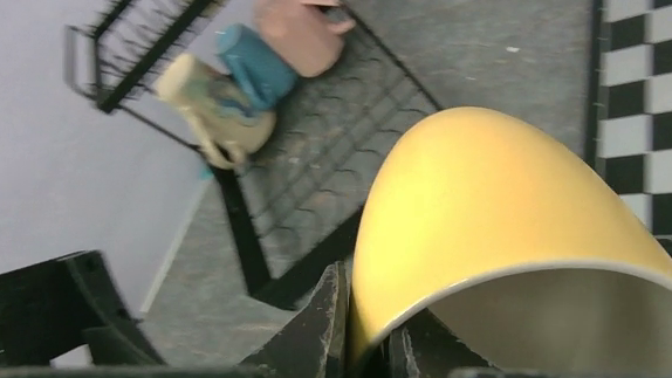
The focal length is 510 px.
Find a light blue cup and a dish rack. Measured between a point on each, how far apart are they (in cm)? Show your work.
Light blue cup: at (265, 76), depth: about 71.4 cm
Dish rack: at (295, 193), depth: about 68.2 cm
Difference in the image plane: about 17.4 cm
Depth difference = 71.4 - 68.2 = 3.2 cm
Distance = sqrt(difference in the image plane^2 + depth difference^2) = sqrt(17.4^2 + 3.2^2) = 17.7 cm
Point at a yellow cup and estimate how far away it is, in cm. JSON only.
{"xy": [502, 241], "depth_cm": 9.2}
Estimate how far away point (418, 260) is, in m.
0.099
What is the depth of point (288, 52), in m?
0.692
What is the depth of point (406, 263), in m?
0.100
